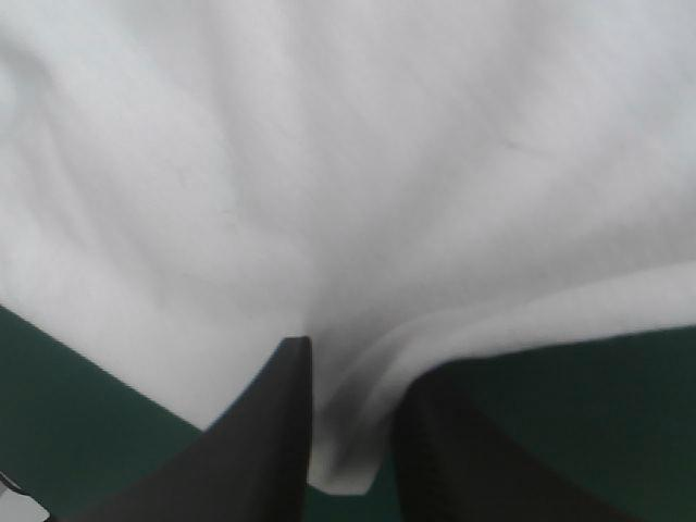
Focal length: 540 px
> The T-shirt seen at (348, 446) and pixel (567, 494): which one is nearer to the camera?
Pretty sure it's pixel (567, 494).
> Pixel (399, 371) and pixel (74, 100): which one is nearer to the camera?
Pretty sure it's pixel (399, 371).
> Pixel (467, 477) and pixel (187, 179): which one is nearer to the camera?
Pretty sure it's pixel (467, 477).
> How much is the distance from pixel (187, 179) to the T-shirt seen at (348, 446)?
About 7.2 cm.
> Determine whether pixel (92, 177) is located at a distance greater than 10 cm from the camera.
yes
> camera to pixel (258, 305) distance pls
12.8 cm.
